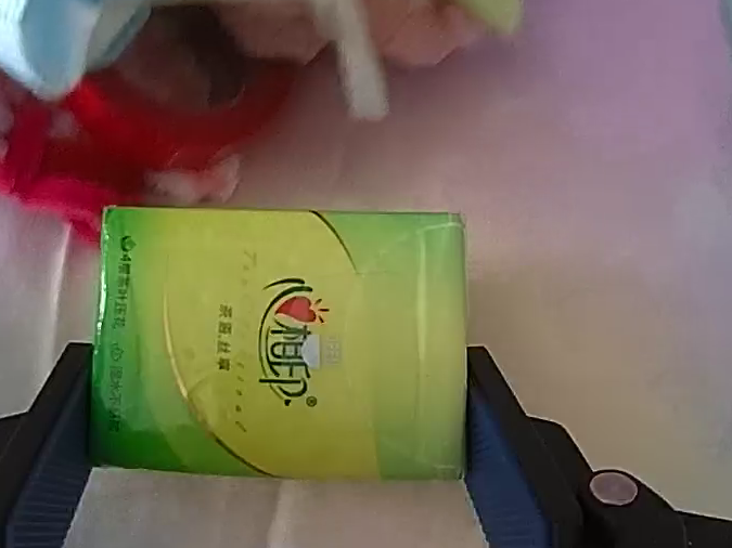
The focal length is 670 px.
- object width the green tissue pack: 61 mm
